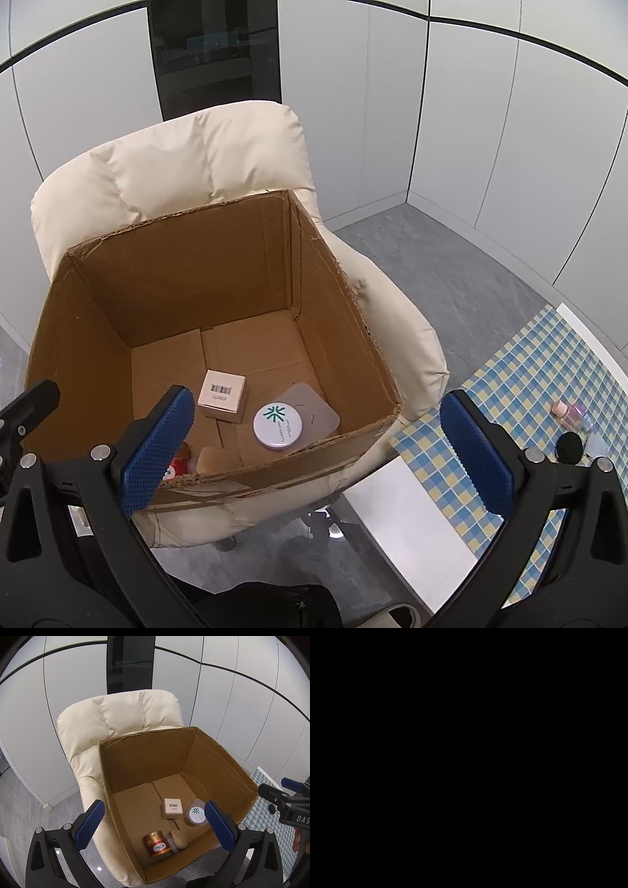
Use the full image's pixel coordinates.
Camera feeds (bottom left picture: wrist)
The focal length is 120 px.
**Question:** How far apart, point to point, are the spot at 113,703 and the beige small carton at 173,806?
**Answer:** Around 40.5 centimetres.

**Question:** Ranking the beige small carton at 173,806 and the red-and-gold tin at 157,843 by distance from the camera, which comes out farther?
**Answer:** The beige small carton is further.

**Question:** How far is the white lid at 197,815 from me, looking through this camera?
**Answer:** That's 32.2 centimetres.

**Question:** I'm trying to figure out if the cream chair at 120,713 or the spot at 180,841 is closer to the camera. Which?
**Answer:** Looks like the spot at 180,841.

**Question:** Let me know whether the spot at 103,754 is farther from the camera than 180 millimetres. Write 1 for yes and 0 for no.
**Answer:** 1

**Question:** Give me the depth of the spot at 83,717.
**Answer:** It's about 31.3 centimetres away.

